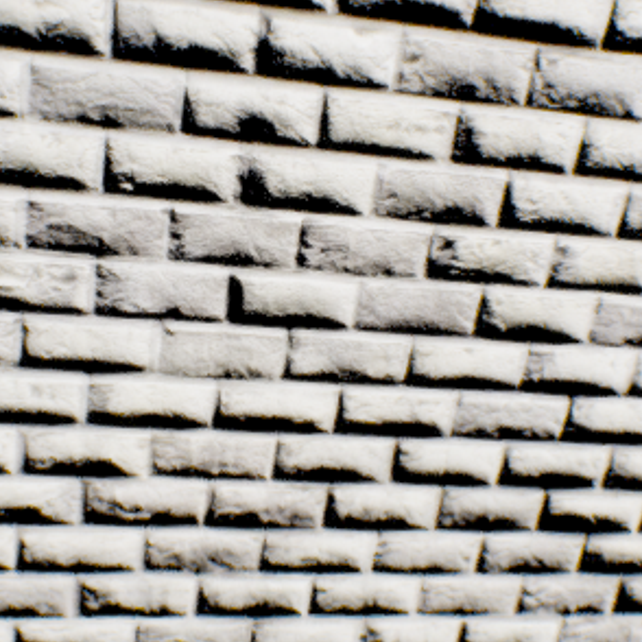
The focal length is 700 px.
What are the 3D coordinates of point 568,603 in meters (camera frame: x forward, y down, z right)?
(1.83, 0.67, 0.58)

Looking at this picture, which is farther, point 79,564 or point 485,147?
point 79,564

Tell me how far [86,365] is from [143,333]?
0.42 ft

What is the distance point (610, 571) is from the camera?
1.82m

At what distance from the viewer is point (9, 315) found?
124 cm

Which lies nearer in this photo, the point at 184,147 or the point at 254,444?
the point at 184,147

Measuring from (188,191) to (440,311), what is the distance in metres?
0.56

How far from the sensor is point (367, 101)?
1247mm

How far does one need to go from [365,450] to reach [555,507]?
0.49m

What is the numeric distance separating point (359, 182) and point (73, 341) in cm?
62

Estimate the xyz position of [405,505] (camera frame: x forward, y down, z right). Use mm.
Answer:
(1608, 396, 175)

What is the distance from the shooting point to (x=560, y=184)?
4.58 ft

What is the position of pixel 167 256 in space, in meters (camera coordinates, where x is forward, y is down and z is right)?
(1.27, -0.12, -0.29)

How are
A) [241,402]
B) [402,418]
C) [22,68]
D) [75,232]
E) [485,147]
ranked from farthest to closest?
[402,418] → [241,402] → [485,147] → [75,232] → [22,68]

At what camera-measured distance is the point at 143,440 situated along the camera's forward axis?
1.40 metres

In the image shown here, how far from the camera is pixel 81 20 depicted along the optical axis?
3.55 feet

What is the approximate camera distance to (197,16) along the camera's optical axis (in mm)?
1123

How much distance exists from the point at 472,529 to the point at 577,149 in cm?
87

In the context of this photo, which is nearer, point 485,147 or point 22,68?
point 22,68

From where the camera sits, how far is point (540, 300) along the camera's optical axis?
1.49m

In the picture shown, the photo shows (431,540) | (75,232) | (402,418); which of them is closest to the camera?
(75,232)

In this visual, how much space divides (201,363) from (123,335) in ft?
0.54

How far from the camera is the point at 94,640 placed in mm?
1561
